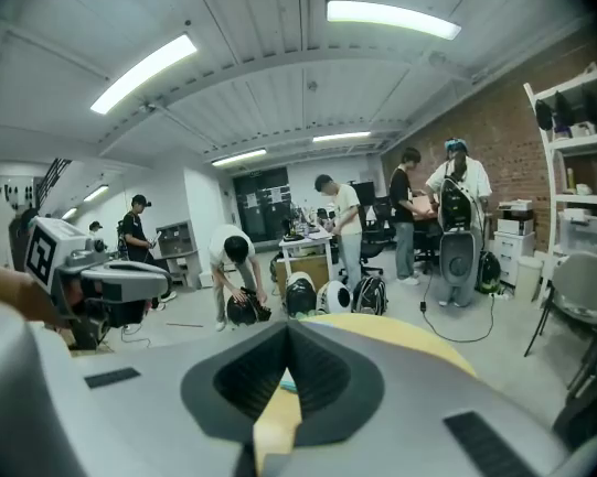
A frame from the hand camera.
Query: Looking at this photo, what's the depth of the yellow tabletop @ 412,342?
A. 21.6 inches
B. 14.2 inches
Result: B
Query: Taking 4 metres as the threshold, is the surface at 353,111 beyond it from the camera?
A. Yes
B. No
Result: B
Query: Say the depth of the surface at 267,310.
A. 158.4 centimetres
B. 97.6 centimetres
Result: A
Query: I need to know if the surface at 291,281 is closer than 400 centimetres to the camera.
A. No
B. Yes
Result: B
